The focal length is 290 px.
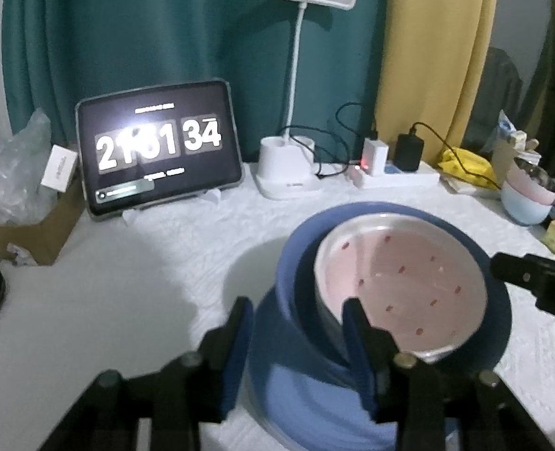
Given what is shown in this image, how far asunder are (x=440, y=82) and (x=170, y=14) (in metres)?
0.496

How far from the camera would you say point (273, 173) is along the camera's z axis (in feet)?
1.530

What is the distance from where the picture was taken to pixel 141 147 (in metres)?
0.376

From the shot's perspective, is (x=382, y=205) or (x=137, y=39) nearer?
(x=382, y=205)

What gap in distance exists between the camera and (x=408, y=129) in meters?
0.506

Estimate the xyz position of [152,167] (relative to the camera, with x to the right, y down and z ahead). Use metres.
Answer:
(-0.183, -0.084, 0.387)

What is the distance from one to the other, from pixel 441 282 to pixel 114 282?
324mm

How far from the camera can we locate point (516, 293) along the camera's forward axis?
280 millimetres

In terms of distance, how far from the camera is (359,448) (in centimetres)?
15.3

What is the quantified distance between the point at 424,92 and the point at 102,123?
0.552 metres

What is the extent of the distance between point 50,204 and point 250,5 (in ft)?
1.336

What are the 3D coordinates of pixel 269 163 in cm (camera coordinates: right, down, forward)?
(-1.4, -10.0, 46.0)

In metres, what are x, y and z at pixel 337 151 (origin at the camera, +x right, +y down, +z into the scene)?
(0.118, -0.146, 0.547)

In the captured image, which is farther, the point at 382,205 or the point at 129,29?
the point at 129,29

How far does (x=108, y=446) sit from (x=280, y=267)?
0.141 metres

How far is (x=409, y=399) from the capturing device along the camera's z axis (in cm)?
5.8

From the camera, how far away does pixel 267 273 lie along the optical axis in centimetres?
31.2

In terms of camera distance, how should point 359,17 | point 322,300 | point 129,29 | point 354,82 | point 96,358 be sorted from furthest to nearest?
point 354,82 > point 359,17 > point 129,29 > point 96,358 > point 322,300

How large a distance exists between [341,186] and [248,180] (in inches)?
6.33

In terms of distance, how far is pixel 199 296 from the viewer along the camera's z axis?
27.9 cm

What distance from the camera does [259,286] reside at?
29.6 centimetres

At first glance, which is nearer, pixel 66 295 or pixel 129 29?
pixel 66 295

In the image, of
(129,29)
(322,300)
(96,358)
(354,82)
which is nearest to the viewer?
(322,300)
